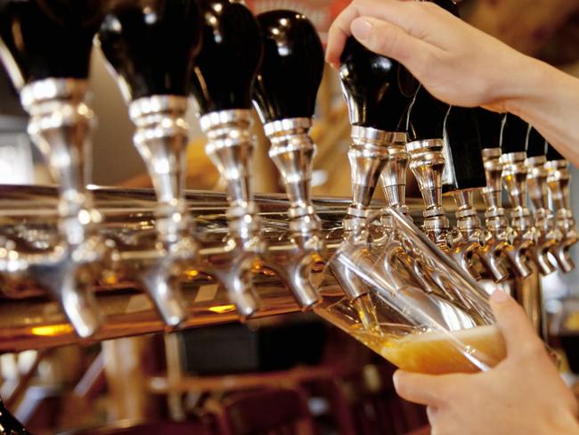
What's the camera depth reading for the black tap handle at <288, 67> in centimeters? Estimated at 78.7 cm.
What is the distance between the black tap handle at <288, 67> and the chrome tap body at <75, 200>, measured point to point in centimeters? Around 21.3 cm, point to point.
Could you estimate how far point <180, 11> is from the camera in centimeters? It's 68.4 cm away.
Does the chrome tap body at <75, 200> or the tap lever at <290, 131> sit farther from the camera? The more distant is the tap lever.
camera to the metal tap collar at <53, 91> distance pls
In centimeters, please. The metal tap collar at <53, 91> sits about 64.6 cm away.
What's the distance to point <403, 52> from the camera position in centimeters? It's roughly 83.4 cm from the lens.
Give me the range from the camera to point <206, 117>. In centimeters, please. Approximately 74.2 cm.
